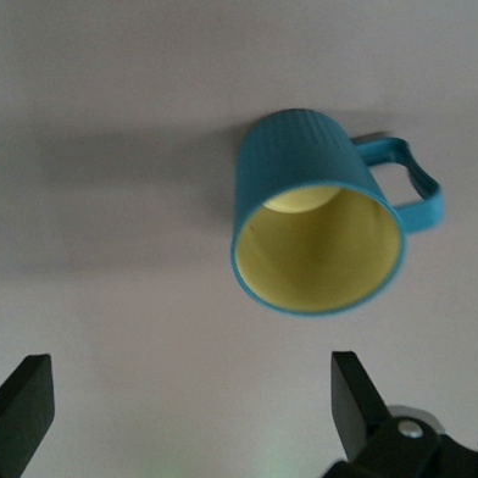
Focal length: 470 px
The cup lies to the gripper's right.
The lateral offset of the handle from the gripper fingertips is 0.107 m to the right.
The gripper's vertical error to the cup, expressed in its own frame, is 0.014 m up.
